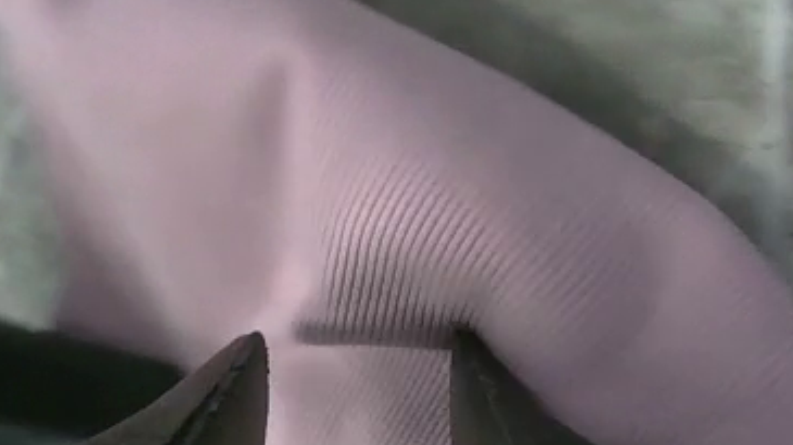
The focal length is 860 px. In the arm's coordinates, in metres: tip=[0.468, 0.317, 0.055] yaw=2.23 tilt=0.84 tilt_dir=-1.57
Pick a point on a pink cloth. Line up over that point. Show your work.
Pink cloth: at (274, 163)
Spot straight below the gripper: (364, 348)
Offset right in the picture ≈ -0.018 m
Offset up in the picture ≈ 0.031 m
Picture right, in the arm's axes = (cos(yaw), sin(yaw)) = (cos(2.23), sin(2.23)) = (-0.612, 0.790)
Picture up, in the arm's axes = (-sin(yaw), cos(yaw)) = (-0.790, -0.612)
Move = offset right × picture right + offset up × picture up = -0.018 × (-0.612, 0.790) + 0.031 × (-0.790, -0.612) = (-0.013, -0.033) m
New position = tip + move = (0.468, 0.317) + (-0.013, -0.033) = (0.455, 0.284) m
Length of the move = √((-0.013)² + (-0.033)²) = 0.035 m
Already lined up (within 0.02 m)? 0.035 ≥ 0.02, so no
